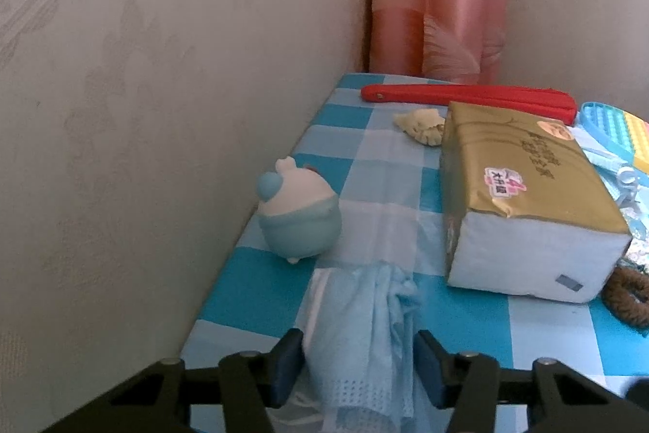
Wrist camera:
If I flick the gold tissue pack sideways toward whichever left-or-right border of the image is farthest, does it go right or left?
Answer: left
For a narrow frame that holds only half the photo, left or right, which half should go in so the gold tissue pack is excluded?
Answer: left
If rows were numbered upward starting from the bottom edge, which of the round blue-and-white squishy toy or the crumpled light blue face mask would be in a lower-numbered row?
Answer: the crumpled light blue face mask
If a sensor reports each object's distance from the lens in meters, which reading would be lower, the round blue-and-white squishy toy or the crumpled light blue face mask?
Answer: the crumpled light blue face mask
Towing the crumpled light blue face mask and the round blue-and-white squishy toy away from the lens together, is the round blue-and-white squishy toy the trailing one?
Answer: no
